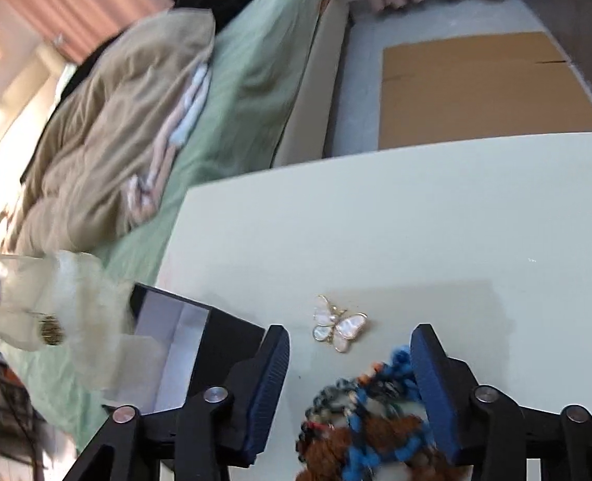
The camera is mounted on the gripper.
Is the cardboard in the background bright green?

No, it's brown.

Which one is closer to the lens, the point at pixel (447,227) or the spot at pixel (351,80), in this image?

The point at pixel (447,227)

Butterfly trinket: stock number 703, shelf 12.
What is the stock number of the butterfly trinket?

703

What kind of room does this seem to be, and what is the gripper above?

It looks like a bedroom, with the gripper above a white tabletop beside a bed.

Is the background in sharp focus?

No, it's somewhat blurry.

